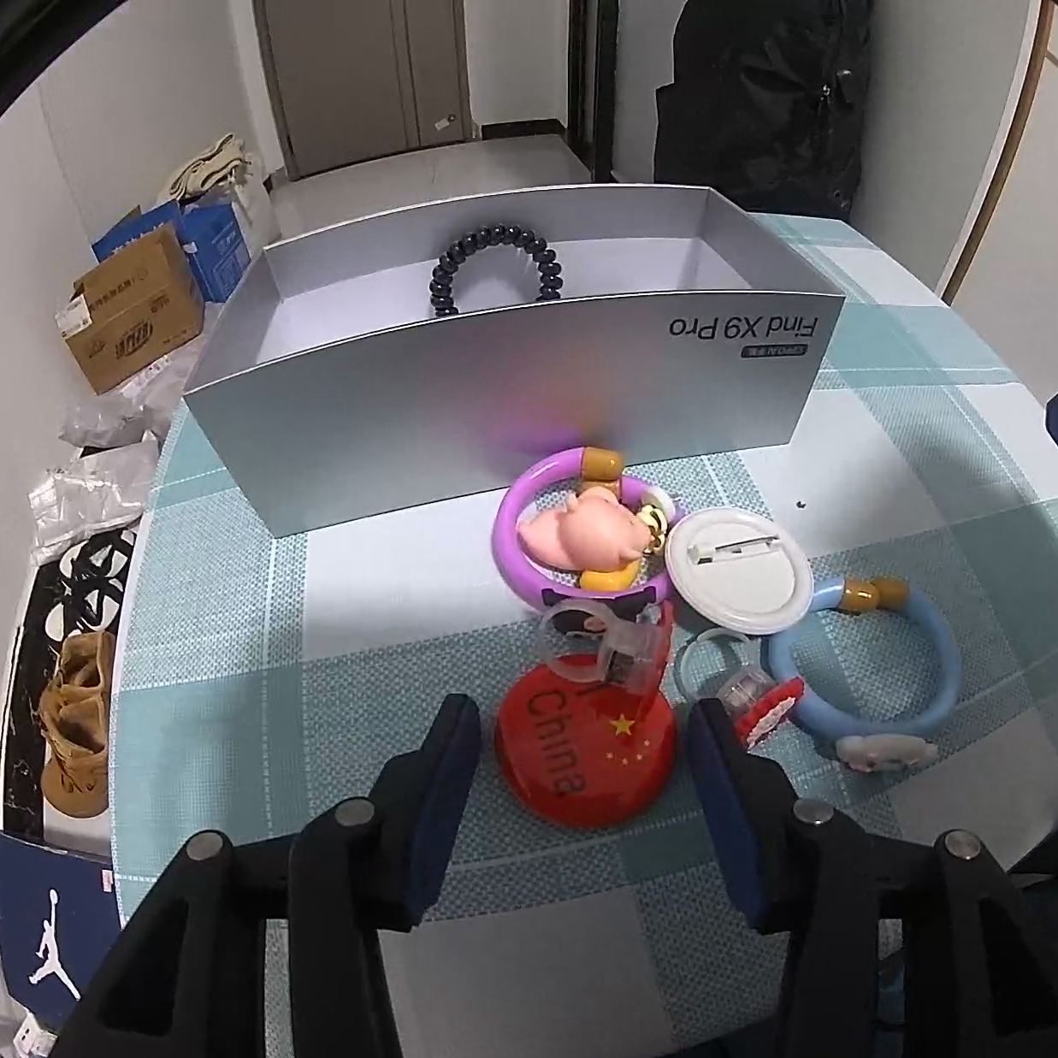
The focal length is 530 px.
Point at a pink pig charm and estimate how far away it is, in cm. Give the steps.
Location: (583, 534)
Edges: (542, 563), (628, 511)
Size in pixels = sqrt((628 - 542)^2 + (563 - 511)^2) = 100 px
True size ≈ 2.6 cm
Distance from the camera = focal length * true size / size in pixels = 530 * 2.6 / 100 = 13.8 cm
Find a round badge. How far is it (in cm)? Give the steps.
Location: (583, 754)
Edges: (495, 731), (670, 772)
Size in pixels = sqrt((670 - 495)^2 + (772 - 731)^2) = 180 px
True size ≈ 3.9 cm
Distance from the camera = focal length * true size / size in pixels = 530 * 3.9 / 180 = 11.5 cm
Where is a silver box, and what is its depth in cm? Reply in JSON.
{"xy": [341, 403], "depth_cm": 11.6}
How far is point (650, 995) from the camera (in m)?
0.090
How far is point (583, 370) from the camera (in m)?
0.128
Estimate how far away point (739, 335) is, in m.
0.128
